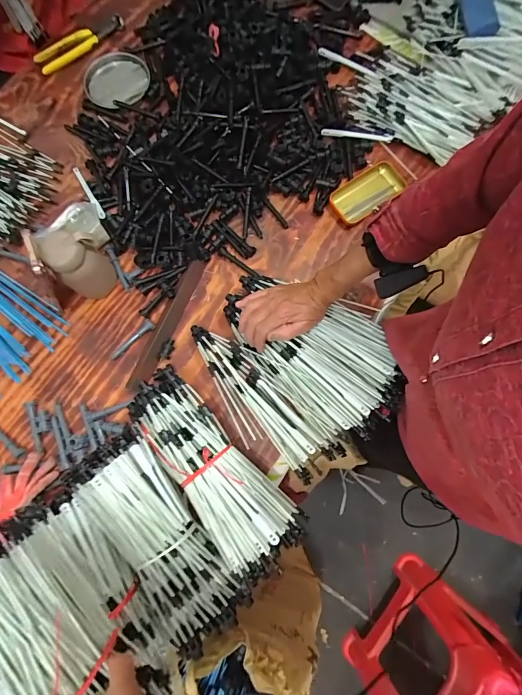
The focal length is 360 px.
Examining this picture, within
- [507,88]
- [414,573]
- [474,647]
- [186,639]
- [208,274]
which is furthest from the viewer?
[414,573]

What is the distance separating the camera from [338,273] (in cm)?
54.1

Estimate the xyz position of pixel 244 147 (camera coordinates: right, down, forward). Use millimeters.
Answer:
(-33, -399, 717)

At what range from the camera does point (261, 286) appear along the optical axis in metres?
0.63

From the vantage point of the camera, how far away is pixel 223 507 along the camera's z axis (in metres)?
0.52

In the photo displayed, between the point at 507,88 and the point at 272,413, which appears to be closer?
the point at 272,413

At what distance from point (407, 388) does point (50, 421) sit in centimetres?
59.9

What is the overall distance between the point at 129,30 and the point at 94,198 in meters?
0.46

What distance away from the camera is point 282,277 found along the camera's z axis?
0.69 m

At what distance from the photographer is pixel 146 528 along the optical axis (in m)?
0.52

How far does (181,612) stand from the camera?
1.707 ft

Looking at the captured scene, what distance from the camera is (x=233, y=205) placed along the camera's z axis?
2.317 ft

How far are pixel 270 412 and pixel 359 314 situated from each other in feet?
0.77

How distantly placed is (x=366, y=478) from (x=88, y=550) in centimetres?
109.4

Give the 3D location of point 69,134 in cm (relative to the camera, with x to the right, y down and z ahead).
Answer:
(-41.2, -45.8, 77.2)

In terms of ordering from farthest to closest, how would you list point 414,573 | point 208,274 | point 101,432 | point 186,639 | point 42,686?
1. point 414,573
2. point 208,274
3. point 101,432
4. point 186,639
5. point 42,686

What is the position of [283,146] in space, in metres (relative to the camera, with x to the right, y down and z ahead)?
(0.045, -0.411, 0.733)

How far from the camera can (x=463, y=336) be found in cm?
28.0

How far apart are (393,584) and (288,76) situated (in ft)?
5.28

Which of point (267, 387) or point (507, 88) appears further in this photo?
point (507, 88)

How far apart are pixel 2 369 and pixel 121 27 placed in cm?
83.2

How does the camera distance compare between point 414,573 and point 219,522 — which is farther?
point 414,573

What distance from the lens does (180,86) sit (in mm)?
773
